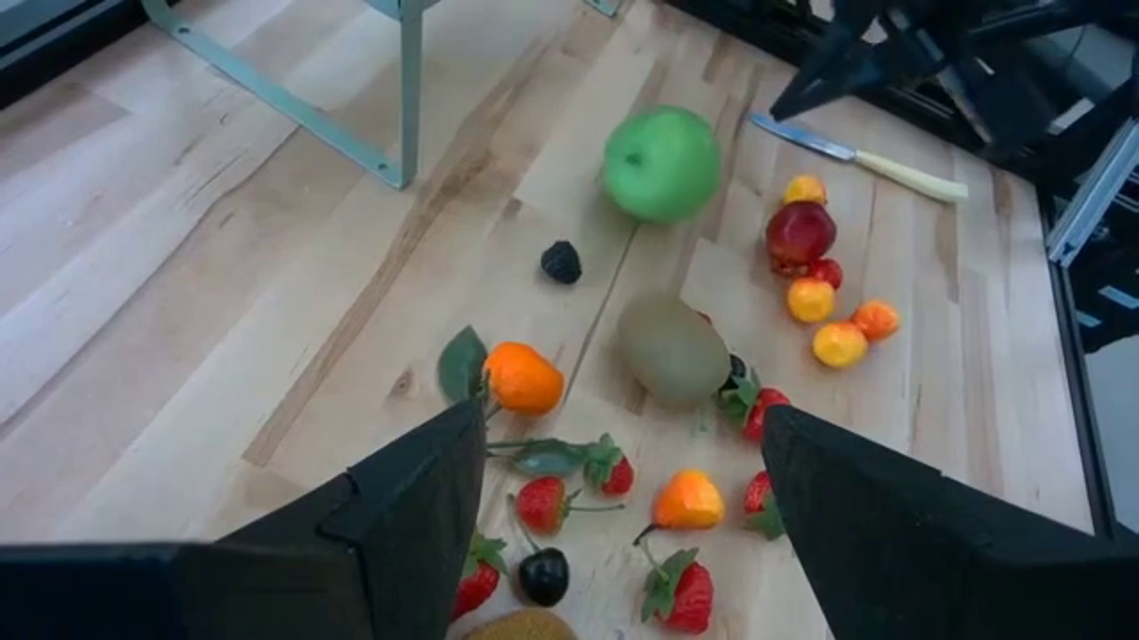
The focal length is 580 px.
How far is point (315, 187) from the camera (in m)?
0.354
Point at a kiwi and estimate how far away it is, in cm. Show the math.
Position in the image: (673, 347)
Opposite edges: (629, 302), (713, 394)
Apparent span = √((713 − 629)² + (394 − 302)²) = 125 px
Actual span ≈ 7.1 cm
Depth = focal length × actual span / apparent span = 580 × 7.1 / 125 = 32.9 cm
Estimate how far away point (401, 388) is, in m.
0.306
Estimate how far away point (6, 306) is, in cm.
27.4
